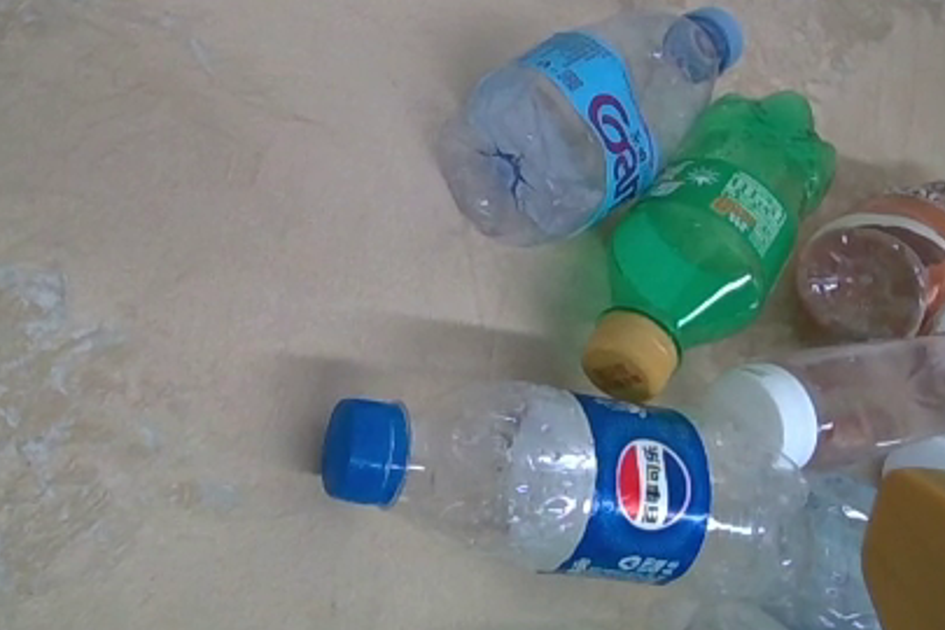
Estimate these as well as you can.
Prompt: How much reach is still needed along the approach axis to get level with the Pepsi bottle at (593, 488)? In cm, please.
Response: 13.2 centimeters

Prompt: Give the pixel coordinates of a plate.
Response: not in the image

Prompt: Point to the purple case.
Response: not visible

